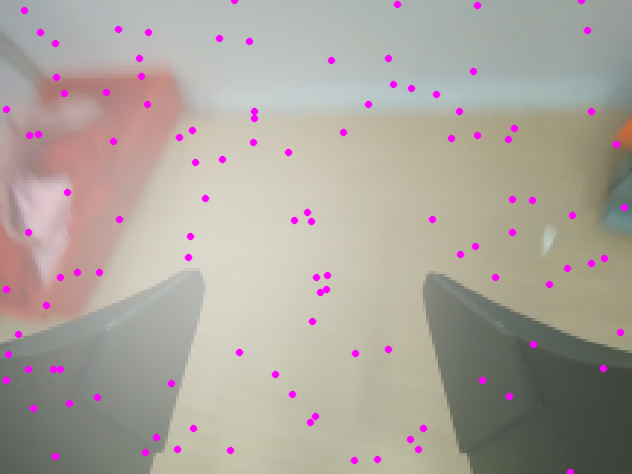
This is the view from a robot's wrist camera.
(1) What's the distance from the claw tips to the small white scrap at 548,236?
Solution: 371 mm
